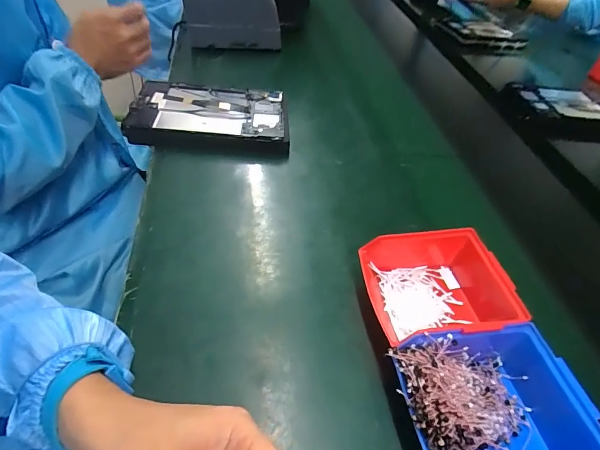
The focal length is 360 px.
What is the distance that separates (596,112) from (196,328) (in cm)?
92.5

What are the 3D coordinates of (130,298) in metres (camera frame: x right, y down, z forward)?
(-0.179, 0.077, 0.378)

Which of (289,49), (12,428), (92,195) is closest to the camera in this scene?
(12,428)

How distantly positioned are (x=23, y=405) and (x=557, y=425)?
16.59 inches

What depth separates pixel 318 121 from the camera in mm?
661

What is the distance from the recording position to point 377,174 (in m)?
0.526

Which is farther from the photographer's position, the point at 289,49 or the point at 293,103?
the point at 289,49

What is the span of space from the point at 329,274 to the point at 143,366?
8.49 inches

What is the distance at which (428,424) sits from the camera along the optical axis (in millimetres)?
279

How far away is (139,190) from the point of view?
0.678 metres

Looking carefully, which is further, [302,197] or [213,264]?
[302,197]

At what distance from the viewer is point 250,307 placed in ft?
1.265

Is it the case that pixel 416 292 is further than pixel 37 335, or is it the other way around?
pixel 416 292

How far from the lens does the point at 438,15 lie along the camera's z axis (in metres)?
1.444

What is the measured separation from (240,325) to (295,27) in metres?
0.761

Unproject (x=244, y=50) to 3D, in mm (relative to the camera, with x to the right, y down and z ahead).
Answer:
(-128, -402, 831)

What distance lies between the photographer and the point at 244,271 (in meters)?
0.419

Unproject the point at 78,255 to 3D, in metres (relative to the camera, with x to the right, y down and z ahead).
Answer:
(-0.361, 0.050, 0.586)

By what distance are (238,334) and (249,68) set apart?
0.692 meters

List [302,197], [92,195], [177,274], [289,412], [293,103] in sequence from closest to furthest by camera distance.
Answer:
[289,412] < [177,274] < [302,197] < [92,195] < [293,103]

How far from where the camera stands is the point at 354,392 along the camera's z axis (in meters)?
0.337

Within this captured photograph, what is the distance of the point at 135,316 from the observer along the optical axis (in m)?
0.364

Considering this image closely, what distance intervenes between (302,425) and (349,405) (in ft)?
0.154
